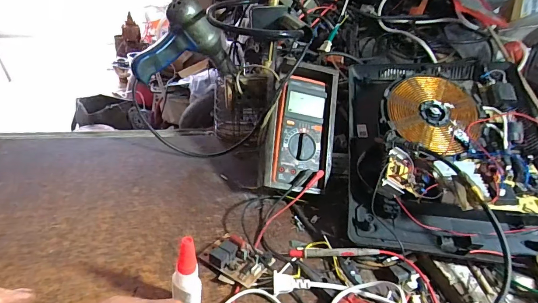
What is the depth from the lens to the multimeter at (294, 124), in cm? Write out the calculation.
Opposite edges: (300, 78), (288, 183)
Real size across the line of sight ≈ 16.9 cm
Size in the image = √((300 - 288)² + (183 - 78)²) = 106 px
Focal length ≈ 350 px
Depth = focal length · real size / size in the image = 350 · 16.9 / 106 = 55.8 cm
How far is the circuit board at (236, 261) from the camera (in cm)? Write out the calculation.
Opposite edges: (210, 245), (256, 284)
Real size across the line of sight ≈ 7.5 cm
Size in the image = √((256 - 210)² + (284 - 245)²) = 60 px
Depth = focal length · real size / size in the image = 350 · 7.5 / 60 = 43.8 cm
